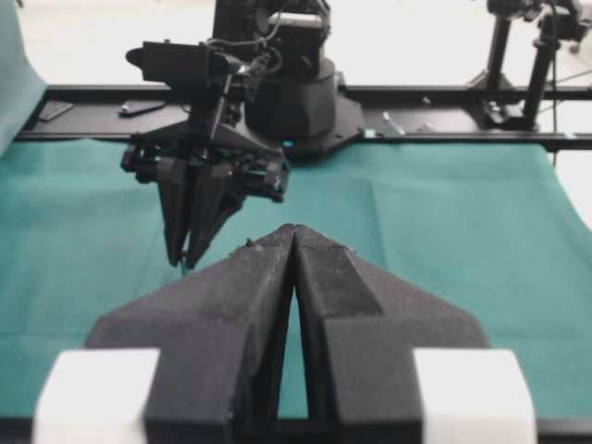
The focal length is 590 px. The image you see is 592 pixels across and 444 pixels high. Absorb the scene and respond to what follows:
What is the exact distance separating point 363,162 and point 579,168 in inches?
10.36

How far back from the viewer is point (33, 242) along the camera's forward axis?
54.5cm

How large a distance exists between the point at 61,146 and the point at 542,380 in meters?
0.554

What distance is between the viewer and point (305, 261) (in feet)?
0.300

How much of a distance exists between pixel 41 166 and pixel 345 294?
25.24 inches

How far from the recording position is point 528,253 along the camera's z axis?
21.49 inches

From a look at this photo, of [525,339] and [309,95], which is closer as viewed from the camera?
[525,339]

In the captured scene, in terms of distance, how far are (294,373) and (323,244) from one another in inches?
13.50

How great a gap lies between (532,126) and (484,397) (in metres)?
0.768

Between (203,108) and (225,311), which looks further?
(203,108)

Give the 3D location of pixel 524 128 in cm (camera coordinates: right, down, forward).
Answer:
(30.4, -11.5, 74.9)

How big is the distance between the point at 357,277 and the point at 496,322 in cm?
43.8

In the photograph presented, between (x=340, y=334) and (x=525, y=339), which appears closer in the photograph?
(x=340, y=334)

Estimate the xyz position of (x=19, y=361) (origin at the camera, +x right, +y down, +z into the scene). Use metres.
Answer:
(-0.197, 0.106, 0.436)

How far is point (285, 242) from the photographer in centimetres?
10.7

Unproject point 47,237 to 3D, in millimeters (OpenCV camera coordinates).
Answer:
(-223, 18, 552)

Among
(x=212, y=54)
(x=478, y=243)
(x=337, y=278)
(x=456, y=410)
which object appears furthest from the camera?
(x=478, y=243)

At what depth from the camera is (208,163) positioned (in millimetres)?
413

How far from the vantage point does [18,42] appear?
71.0 cm

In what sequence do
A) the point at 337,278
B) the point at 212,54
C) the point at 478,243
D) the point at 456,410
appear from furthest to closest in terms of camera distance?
the point at 478,243
the point at 212,54
the point at 337,278
the point at 456,410

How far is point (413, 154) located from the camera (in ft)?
2.243

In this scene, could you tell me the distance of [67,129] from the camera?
0.722m

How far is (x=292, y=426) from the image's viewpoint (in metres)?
0.058
